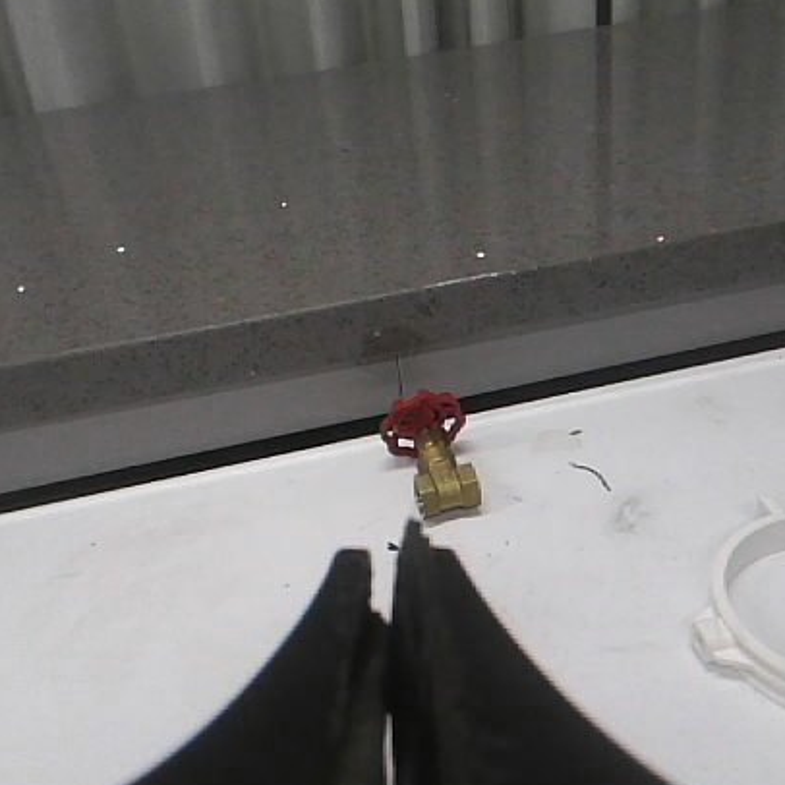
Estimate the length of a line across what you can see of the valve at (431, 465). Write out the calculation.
Actual size: about 7.2 cm
Edges: (416, 394), (441, 512)
Size in pixels = sqrt((441 - 416)^2 + (512 - 394)^2) = 121 px
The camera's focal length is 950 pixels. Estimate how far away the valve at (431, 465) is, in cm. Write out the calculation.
Distance = focal length * actual size / size in pixels = 950 * 7.2 / 121 = 56.5 cm
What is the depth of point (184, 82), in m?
1.10
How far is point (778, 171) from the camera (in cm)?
65.9
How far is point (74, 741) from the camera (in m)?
0.42
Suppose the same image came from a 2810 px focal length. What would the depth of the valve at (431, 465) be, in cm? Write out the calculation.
Distance = focal length * actual size / size in pixels = 2810 * 7.2 / 121 = 167.2 cm
